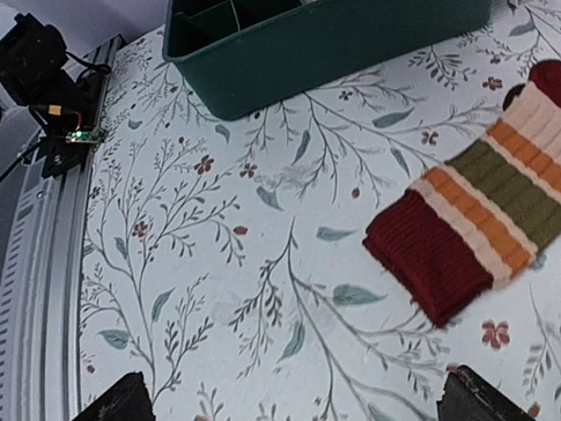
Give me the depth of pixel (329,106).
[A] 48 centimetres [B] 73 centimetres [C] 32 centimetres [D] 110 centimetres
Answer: C
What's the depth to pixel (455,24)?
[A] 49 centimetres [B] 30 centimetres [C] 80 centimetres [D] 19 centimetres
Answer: B
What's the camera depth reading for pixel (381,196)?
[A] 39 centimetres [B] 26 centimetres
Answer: B
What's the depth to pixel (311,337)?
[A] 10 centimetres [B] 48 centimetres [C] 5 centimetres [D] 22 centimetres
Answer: D
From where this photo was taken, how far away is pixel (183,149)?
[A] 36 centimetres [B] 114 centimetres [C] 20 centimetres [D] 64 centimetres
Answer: A
